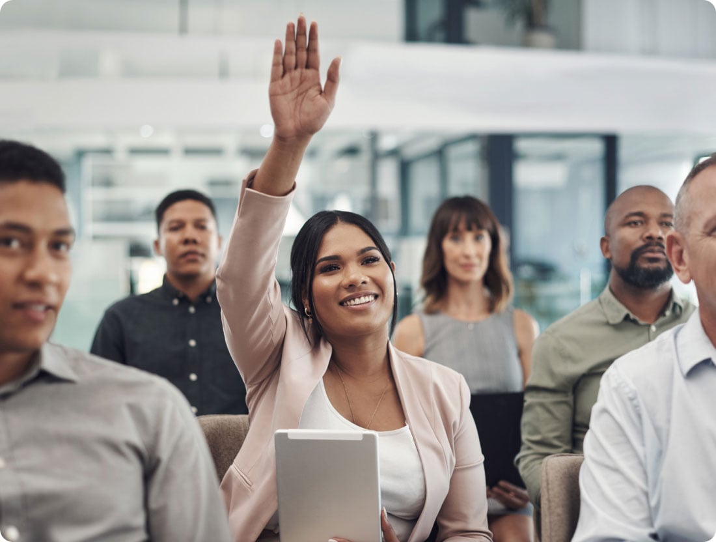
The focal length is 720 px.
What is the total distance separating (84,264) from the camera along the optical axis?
565 cm

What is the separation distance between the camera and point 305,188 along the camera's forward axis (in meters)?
6.09

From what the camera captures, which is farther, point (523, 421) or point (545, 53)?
point (545, 53)

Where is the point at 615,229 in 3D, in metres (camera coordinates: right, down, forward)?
(0.80, -0.13, 2.24)

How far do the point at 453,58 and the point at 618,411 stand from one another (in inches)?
188

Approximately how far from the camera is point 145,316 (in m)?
2.79

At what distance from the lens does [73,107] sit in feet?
18.0

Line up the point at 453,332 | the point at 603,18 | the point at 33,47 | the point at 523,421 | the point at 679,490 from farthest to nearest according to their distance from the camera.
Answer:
the point at 603,18 → the point at 33,47 → the point at 453,332 → the point at 523,421 → the point at 679,490

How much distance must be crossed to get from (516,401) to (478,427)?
16 centimetres

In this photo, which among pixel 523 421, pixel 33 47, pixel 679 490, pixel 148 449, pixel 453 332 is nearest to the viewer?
pixel 148 449

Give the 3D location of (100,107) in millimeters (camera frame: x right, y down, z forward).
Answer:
(-1960, -1246, 5500)

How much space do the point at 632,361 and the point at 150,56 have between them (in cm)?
499

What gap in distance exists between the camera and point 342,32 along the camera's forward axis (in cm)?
606

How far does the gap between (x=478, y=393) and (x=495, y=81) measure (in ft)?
13.2

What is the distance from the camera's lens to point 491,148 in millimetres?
6387

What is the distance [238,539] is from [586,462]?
0.77m

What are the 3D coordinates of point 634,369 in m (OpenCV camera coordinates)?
(0.58, 0.21, 1.51)

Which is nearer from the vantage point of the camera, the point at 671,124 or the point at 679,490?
the point at 679,490

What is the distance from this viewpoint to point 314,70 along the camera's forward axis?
4.96ft

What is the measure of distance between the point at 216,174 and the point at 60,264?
5.02m

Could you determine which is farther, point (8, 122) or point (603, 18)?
point (603, 18)

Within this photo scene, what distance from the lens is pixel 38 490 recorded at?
104 centimetres

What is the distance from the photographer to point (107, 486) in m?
1.07
